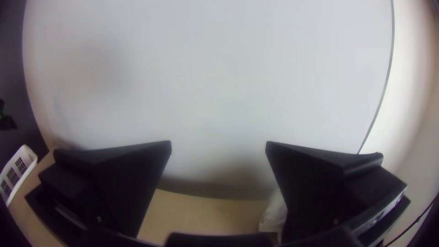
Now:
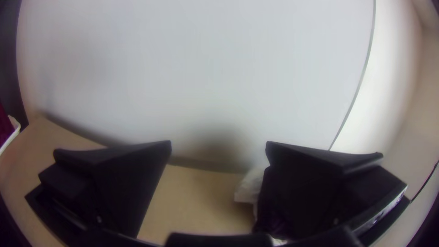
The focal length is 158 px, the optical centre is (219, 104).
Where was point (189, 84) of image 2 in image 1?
[204, 114]
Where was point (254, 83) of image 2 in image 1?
[276, 106]
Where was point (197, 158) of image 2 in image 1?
[220, 182]
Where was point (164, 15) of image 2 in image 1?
[165, 40]
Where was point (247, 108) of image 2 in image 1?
[269, 132]
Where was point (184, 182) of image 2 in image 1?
[208, 214]
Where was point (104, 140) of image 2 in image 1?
hidden
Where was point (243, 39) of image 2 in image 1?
[260, 59]
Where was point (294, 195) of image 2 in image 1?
on the gripper
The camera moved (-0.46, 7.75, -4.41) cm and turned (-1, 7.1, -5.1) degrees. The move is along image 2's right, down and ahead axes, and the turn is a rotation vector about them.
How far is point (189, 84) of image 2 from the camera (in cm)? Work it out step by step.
Match in image 1: (204, 114)
Lens distortion: small
Without the rotation = (204, 114) rotated by (1, -7.1, 5.1) degrees = (183, 109)
Shift in y = 109 - 84 = 25 px
Pixels from centre = 109 - 104 = 5 px
Depth = (focal length · move down - pixels from centre · move ahead) / shift = (158 · 7.75 - 5 · (-4.41)) / 25 = (1224.5 - (-22.05)) / 25 = 1246.55 / 25 = 49.9 cm
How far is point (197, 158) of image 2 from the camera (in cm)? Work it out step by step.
Match in image 1: (220, 182)
Lens distortion: too large to triangulate
Depth by eye ≈ 61.4 cm
